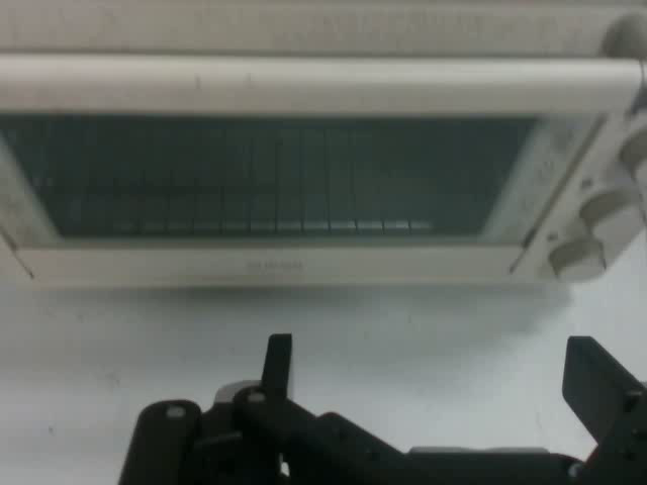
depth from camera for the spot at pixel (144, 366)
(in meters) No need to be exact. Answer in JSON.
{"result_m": 0.49}
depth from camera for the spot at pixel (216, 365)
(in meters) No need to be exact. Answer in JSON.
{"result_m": 0.49}
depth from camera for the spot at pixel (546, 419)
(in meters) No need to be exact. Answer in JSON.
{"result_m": 0.48}
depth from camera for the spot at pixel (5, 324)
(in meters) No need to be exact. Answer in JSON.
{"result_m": 0.50}
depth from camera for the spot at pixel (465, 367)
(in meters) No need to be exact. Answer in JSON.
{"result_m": 0.50}
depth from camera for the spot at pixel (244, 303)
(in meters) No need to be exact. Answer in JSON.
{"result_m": 0.52}
